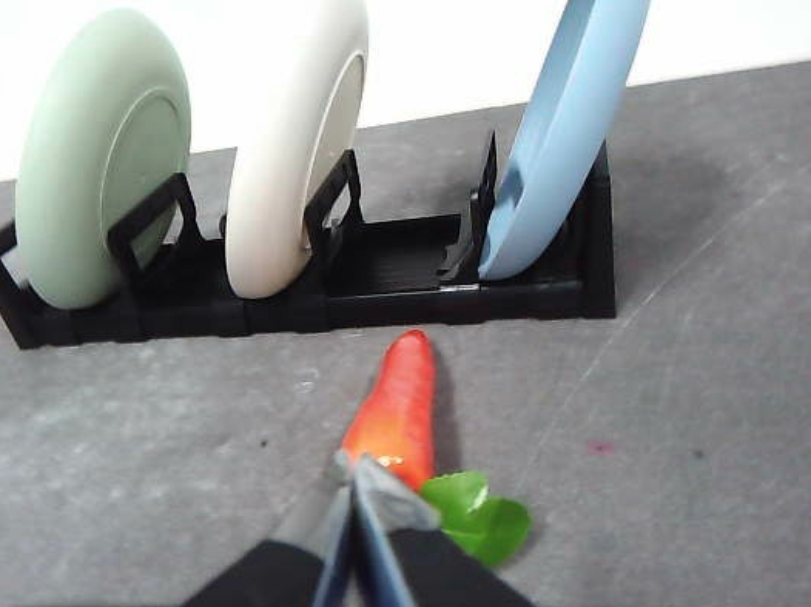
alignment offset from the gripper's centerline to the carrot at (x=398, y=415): 19 mm to the right; 63 mm down.
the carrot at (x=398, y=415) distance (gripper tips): 161 mm.
